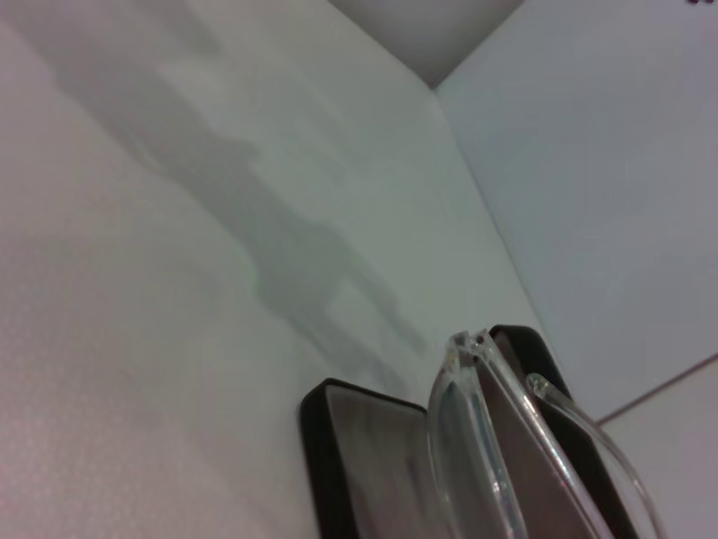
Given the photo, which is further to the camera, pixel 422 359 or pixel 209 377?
pixel 422 359

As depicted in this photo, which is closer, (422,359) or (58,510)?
(58,510)

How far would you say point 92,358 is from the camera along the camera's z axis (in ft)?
0.705

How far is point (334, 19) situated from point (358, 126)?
0.579 ft

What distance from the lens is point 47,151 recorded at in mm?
256

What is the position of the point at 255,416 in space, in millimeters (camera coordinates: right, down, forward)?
(-41, 53, 252)

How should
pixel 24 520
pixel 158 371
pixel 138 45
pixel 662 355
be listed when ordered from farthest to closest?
pixel 662 355 > pixel 138 45 > pixel 158 371 > pixel 24 520

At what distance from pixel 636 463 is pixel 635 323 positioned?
3.66 inches

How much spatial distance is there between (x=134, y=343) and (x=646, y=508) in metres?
0.345

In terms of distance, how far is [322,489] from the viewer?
251 millimetres

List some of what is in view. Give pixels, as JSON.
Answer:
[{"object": "black glasses case", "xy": [337, 472]}, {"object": "clear glasses", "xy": [494, 448]}]

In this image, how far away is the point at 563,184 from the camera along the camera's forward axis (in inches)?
21.63

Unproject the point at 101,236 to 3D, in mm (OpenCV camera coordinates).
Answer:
(-96, -13, 249)

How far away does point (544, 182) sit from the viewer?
0.563 meters

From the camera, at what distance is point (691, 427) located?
426 millimetres

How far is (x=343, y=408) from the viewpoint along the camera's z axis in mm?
274

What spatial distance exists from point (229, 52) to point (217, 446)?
27.7 centimetres

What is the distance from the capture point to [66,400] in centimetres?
20.0
